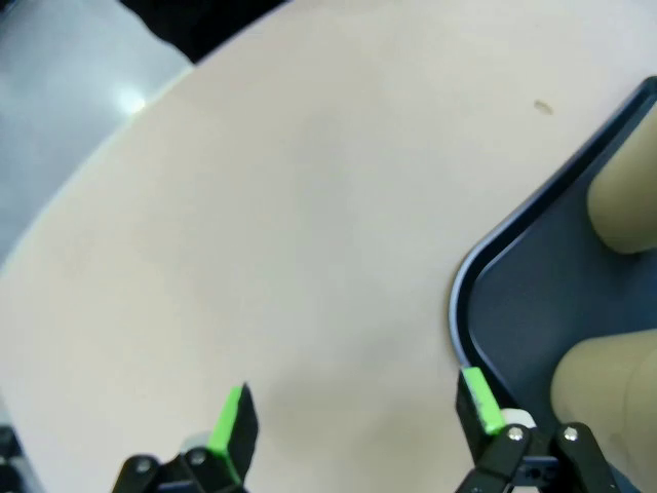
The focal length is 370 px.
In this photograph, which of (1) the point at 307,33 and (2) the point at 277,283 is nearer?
(2) the point at 277,283

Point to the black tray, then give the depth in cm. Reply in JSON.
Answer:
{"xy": [474, 298], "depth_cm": 22.5}

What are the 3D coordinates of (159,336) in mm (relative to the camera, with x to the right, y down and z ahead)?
(-131, 65, 264)

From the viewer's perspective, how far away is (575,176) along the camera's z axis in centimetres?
22.3

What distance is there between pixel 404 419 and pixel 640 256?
0.206 metres

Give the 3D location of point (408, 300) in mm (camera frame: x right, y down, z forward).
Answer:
(50, 31, 235)

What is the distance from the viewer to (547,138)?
0.772 feet

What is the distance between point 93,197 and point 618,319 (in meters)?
0.446

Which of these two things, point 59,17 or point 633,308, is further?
point 59,17

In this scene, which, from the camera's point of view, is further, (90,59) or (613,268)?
(90,59)

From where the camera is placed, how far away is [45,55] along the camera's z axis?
1.847 meters

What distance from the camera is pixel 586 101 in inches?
9.20

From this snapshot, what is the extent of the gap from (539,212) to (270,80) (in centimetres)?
23.2

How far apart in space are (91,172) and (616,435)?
43.8cm

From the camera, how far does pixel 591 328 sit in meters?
0.205

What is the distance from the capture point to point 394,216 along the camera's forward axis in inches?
9.72

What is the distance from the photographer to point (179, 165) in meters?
0.289

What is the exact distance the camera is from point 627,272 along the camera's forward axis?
0.205 meters
